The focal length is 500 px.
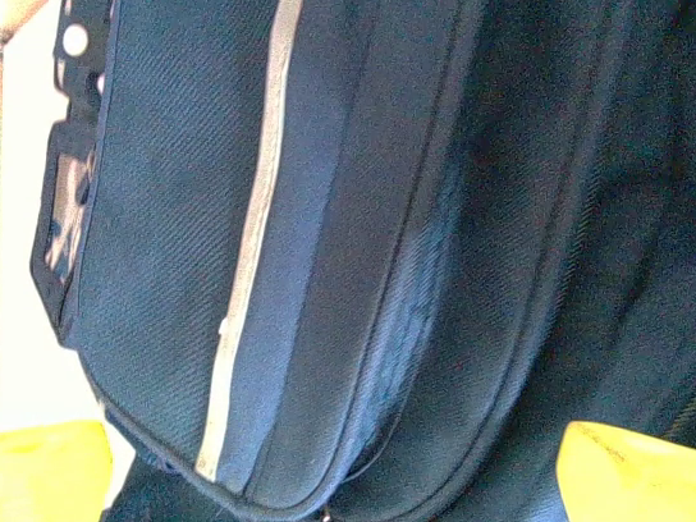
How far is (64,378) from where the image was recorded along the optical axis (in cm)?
47.7

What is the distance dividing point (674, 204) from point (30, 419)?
610 millimetres

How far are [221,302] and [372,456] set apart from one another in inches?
2.73

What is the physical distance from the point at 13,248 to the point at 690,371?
667 mm

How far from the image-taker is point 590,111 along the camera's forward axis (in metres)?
0.115

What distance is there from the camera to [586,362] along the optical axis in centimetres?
12.5

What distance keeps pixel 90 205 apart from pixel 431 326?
15.7cm

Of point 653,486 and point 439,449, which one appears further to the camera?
point 439,449

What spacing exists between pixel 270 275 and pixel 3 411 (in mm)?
589

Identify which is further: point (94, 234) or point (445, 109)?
point (94, 234)

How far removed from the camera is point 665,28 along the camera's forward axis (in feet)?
0.389

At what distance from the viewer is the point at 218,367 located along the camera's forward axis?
16.9cm

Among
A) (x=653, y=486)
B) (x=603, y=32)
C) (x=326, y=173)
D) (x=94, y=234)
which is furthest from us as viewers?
(x=94, y=234)

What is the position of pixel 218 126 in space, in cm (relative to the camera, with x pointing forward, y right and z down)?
(17.1, -4.4, -4.6)

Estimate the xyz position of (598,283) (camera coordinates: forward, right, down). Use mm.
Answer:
(125, 61, 6)

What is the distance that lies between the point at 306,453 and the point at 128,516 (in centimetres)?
27.0

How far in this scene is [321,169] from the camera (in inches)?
5.71

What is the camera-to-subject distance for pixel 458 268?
0.439 feet

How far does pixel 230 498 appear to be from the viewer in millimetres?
174

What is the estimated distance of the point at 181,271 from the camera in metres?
0.179

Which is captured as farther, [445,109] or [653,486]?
[445,109]

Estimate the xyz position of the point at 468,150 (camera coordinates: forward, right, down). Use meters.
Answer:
(0.130, 0.031, -0.028)

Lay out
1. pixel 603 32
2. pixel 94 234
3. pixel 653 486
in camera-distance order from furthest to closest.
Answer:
pixel 94 234, pixel 603 32, pixel 653 486
